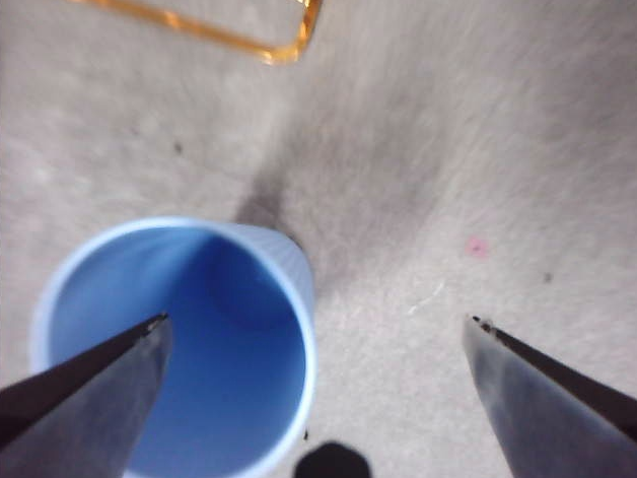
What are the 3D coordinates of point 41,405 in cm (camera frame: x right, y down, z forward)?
(-4.8, 2.9, 8.0)

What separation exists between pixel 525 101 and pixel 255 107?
12.8cm

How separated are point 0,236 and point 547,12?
0.293 metres

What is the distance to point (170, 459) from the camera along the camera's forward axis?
135 millimetres

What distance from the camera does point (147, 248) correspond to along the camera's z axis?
16.8 cm

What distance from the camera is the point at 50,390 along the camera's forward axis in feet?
0.281

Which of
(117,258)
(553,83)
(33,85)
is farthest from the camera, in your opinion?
(33,85)

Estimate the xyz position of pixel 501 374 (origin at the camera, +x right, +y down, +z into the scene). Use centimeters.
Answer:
(4.5, 3.4, 11.2)

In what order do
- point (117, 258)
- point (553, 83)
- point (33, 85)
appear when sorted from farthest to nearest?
point (33, 85), point (553, 83), point (117, 258)

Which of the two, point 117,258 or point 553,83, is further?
point 553,83

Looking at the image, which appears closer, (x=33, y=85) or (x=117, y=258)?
(x=117, y=258)

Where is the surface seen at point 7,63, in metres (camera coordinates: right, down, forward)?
(-0.158, -0.089, 0.235)

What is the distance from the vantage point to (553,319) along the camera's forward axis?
223 mm

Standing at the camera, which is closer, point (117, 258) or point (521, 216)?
point (117, 258)

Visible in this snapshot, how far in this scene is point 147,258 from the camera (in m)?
0.172

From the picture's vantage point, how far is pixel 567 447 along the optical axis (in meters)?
0.090

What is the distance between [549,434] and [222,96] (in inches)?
7.69

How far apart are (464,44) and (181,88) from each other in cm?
13.7

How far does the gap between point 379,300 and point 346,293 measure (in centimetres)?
1.7

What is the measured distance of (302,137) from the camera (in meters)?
0.224

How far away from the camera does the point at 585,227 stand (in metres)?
0.216

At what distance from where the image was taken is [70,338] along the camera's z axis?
0.466 feet

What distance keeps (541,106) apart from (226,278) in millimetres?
173
